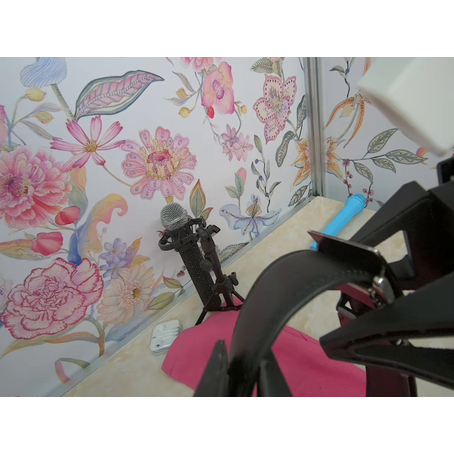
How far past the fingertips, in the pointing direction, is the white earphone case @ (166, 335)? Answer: 254 millimetres.
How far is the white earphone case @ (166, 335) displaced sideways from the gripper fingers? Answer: 153 millimetres left.
